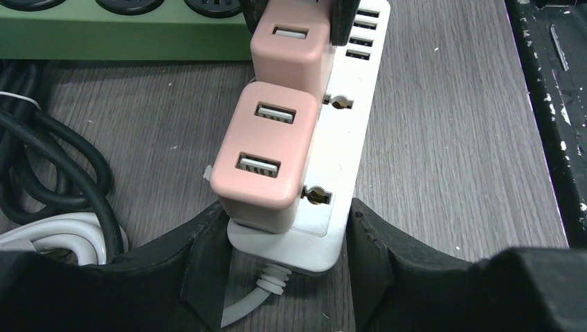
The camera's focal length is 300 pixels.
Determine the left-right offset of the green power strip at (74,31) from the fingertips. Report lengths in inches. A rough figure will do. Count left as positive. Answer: 4
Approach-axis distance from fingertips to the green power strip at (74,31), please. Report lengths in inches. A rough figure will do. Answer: 3
